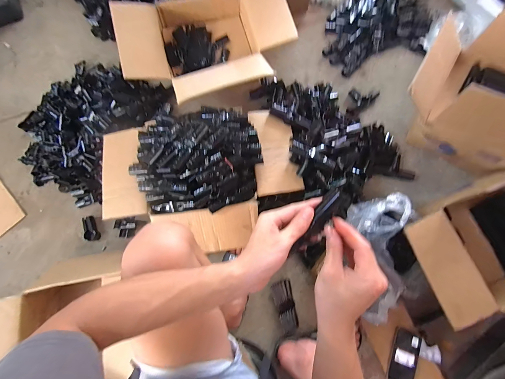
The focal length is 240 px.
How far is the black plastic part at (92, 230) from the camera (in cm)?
77.7
